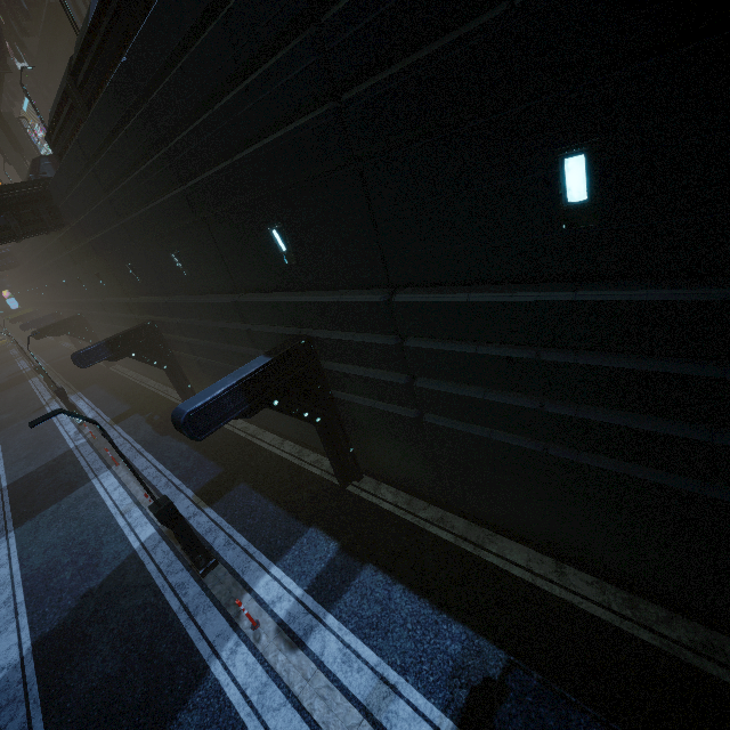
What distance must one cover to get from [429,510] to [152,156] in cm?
1237

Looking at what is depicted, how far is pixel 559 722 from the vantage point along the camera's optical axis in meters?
5.59

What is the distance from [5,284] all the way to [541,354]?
253ft

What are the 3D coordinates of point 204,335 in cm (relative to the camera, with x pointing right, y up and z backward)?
(-623, 113, -1420)

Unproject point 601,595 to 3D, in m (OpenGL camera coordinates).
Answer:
(4.46, -4.35, -6.87)

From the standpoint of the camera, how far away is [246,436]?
50.6 ft

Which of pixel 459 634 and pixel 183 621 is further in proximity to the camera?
pixel 183 621

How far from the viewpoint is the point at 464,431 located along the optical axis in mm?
7375

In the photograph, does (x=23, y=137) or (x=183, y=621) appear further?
(x=23, y=137)

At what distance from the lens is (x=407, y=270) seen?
6516 millimetres

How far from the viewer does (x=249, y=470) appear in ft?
43.7

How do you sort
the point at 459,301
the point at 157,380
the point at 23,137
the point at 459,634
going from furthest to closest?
the point at 23,137 > the point at 157,380 > the point at 459,634 > the point at 459,301

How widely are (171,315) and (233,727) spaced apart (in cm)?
1371

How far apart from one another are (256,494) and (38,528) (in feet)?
30.0

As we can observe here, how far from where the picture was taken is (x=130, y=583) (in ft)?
33.7

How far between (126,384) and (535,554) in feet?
91.3

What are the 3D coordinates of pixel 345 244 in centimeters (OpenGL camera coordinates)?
(-39, 237, -718)

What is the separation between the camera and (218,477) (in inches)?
530

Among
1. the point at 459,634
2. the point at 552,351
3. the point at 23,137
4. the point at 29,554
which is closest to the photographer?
the point at 552,351

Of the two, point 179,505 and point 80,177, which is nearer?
point 179,505

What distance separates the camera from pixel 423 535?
9016 mm

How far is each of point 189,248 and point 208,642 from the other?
10739 mm

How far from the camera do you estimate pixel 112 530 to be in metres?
12.5
